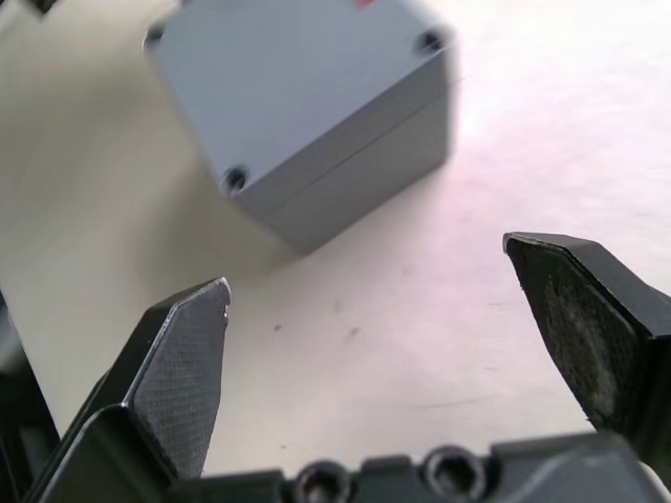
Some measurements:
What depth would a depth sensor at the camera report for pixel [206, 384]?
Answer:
80 millimeters
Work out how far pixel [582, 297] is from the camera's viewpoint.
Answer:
71 millimeters
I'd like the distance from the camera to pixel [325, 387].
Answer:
136 millimeters
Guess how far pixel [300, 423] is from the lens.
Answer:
133 millimeters
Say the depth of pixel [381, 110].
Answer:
110 millimeters
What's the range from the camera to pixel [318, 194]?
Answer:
127 millimeters
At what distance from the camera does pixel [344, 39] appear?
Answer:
112 millimeters
